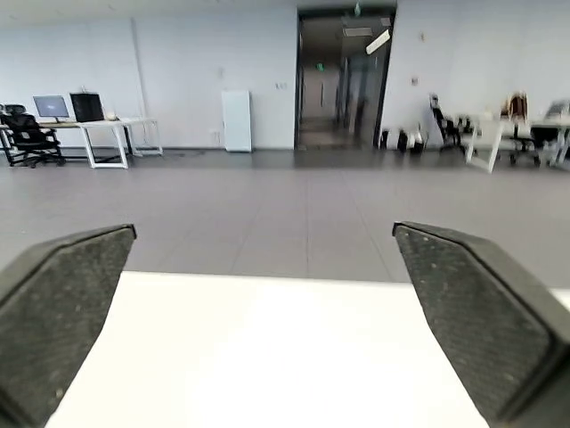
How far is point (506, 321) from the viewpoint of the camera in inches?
2.05

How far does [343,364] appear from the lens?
31.5 centimetres

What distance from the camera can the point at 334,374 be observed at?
305mm

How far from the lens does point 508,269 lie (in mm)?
59

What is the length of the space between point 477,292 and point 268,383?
0.290 metres

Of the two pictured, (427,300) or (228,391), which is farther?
(228,391)

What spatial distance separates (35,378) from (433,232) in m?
0.107

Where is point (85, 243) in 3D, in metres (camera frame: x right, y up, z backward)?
(-0.053, -0.005, -0.074)

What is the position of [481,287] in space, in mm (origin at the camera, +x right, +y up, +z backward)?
(44, -14, -59)

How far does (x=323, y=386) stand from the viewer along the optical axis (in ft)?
0.957

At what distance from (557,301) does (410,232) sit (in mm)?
42

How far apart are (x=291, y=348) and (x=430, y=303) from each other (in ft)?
0.952

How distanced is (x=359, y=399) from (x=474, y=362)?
0.264m

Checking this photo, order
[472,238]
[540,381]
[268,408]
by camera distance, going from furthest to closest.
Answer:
[268,408]
[472,238]
[540,381]

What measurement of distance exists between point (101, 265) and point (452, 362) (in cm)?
10.2

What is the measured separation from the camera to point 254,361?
0.321m

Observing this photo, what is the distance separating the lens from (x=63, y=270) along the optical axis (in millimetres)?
66

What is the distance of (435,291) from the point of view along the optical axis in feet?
0.250

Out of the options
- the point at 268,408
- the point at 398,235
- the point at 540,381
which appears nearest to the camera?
the point at 540,381

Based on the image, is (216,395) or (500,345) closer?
(500,345)

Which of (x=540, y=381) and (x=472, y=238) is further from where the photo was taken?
(x=472, y=238)

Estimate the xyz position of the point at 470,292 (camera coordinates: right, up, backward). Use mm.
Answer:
(44, -16, -62)

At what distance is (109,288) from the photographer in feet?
0.278
